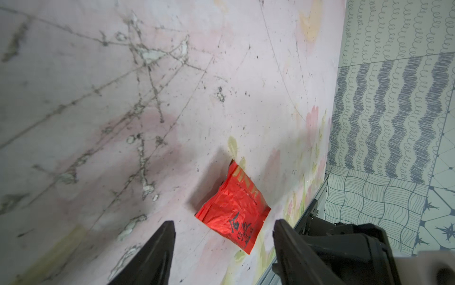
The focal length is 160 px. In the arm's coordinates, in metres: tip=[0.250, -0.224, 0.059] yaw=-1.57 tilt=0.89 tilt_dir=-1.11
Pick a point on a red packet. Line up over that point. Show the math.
Red packet: at (234, 213)
Going straight down, the gripper lands at: (182, 203)
Gap right in the image ≈ 0.040 m
Gap up in the image ≈ -0.017 m
Image right, in the arm's axes = (cos(yaw), sin(yaw)) = (cos(-1.57), sin(-1.57)) = (0.001, -1.000)
Image up, in the arm's axes = (-sin(yaw), cos(yaw)) = (1.000, 0.001)
Move = gap right × image right + gap up × image up = 0.040 × (0.001, -1.000) + (-0.017) × (1.000, 0.001) = (-0.017, -0.040) m
New position = tip + move = (0.250, -0.224) + (-0.017, -0.040) = (0.233, -0.264) m
Length of the move = √((-0.017)² + (-0.040)²) = 0.043 m
Already lined up (within 0.02 m)? 0.043 ≥ 0.02, so no
